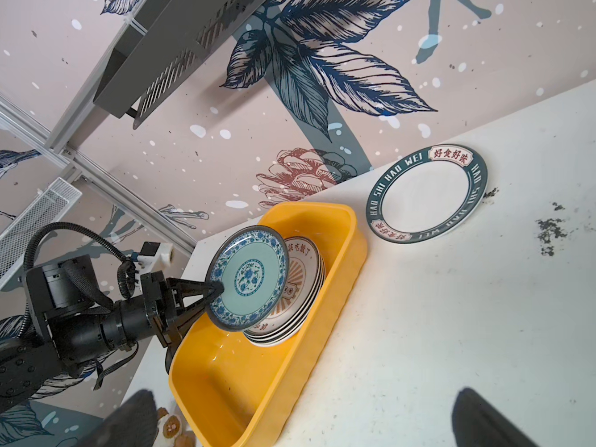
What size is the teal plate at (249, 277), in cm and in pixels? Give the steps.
Real size ≈ 14.9 cm
Opposite edges: (248, 228), (248, 329)
Size in pixels = 329 - 228 = 101 px
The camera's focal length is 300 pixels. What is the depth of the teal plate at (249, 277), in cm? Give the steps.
Distance from the camera = focal length · real size / size in pixels = 300 · 14.9 / 101 = 44.3 cm
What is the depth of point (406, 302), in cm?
38.8
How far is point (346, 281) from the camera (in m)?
0.43
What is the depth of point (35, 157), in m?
0.71
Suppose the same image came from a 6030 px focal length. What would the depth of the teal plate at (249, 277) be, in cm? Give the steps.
Distance from the camera = focal length · real size / size in pixels = 6030 · 14.9 / 101 = 889.6 cm
